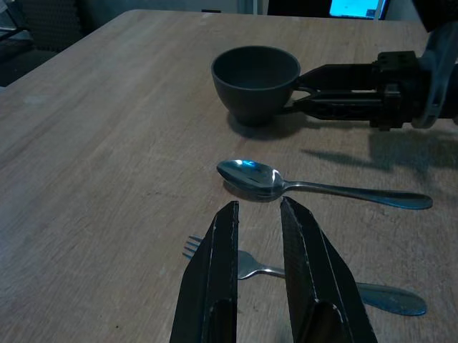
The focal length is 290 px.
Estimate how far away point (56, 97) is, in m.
0.443
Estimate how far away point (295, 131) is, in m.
0.346
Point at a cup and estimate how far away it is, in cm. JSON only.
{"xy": [262, 92], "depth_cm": 30.0}
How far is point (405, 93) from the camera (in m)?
0.250
